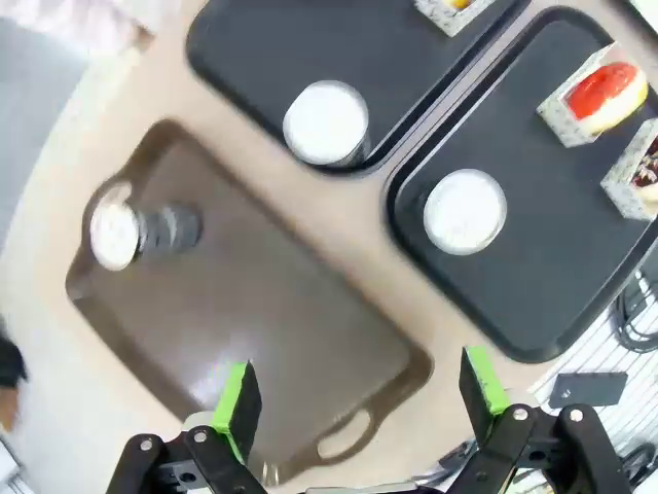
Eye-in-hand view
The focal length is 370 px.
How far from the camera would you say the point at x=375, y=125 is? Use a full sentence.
Relative to the camera, the point at x=375, y=125 sits at a depth of 13.3 inches.

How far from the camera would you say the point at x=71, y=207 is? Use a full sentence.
Seen from the camera, the point at x=71, y=207 lies at a depth of 16.2 inches.

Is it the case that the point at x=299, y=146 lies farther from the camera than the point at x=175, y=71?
no

